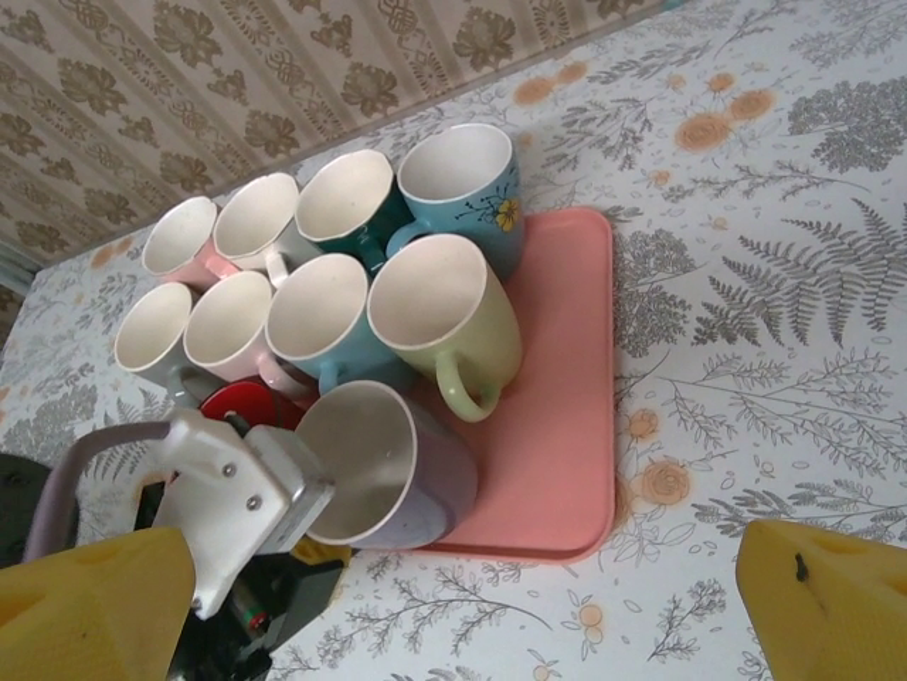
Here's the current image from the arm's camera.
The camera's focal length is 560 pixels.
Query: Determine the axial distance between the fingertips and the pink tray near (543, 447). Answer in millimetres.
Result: Roughly 235 mm
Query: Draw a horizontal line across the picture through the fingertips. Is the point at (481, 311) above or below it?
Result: Above
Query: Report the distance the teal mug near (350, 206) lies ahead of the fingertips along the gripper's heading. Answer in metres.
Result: Roughly 0.359 m
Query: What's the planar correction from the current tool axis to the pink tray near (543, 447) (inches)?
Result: Right 2.3 in, down 5.9 in
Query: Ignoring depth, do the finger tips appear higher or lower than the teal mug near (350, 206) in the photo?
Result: Lower
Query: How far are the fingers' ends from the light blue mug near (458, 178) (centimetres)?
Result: Roughly 35.6 cm
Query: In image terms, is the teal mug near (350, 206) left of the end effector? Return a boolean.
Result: True
